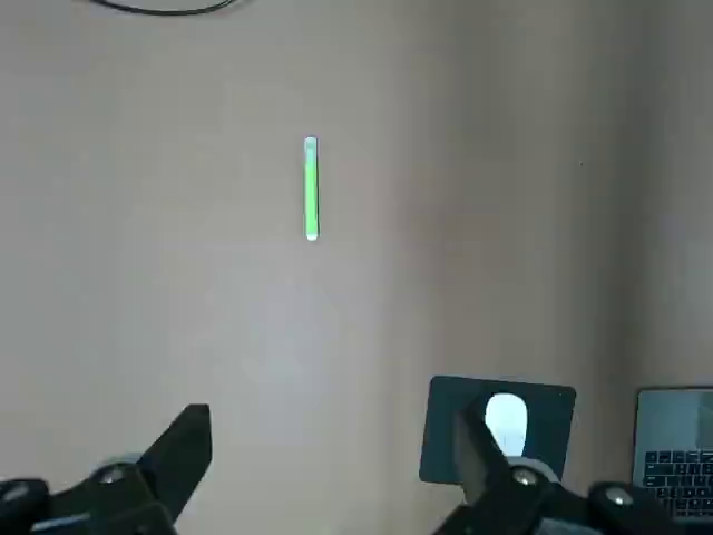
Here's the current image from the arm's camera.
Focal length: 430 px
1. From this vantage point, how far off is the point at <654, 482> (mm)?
Looks like 619 mm.
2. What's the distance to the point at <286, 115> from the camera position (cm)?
It's roughly 56.4 cm from the lens.
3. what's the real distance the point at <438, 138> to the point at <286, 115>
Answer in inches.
Around 7.9 in.
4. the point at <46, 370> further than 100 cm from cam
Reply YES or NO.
NO
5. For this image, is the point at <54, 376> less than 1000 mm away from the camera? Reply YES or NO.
YES
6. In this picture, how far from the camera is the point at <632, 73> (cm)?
The camera is 55.2 cm from the point at <632, 73>.
